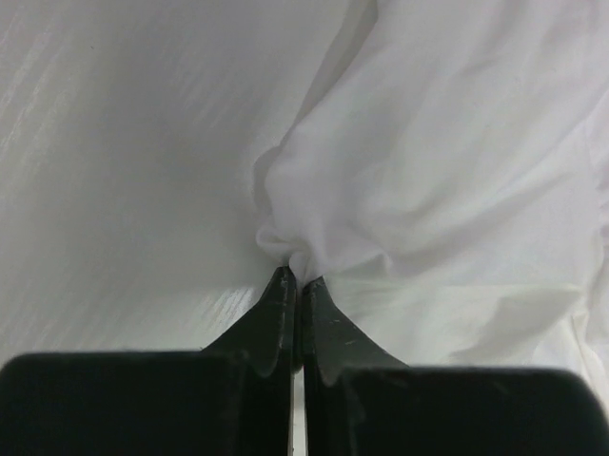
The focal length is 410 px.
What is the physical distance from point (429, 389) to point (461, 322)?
152mm

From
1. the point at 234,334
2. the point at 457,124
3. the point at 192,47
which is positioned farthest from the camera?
the point at 457,124

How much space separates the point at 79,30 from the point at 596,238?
0.200 m

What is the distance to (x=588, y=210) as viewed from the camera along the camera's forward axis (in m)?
0.165

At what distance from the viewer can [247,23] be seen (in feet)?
0.378

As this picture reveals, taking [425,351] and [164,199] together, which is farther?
[425,351]

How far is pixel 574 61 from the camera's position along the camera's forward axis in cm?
14.2

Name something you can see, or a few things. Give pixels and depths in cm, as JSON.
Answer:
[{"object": "white t-shirt", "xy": [460, 161], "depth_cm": 14.4}]

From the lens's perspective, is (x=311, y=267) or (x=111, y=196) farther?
(x=311, y=267)

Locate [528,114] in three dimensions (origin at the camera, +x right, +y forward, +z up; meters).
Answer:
(0.078, 0.144, 0.040)

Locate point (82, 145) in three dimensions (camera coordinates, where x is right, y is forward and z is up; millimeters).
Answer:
(-63, 114, 23)

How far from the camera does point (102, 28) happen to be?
0.105m

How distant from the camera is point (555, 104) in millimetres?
145

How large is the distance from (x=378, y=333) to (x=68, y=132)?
12.7 cm

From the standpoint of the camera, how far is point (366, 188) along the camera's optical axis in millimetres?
140

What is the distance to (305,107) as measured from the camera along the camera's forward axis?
129mm

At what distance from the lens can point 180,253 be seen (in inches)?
5.30

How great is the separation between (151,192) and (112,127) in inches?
0.84
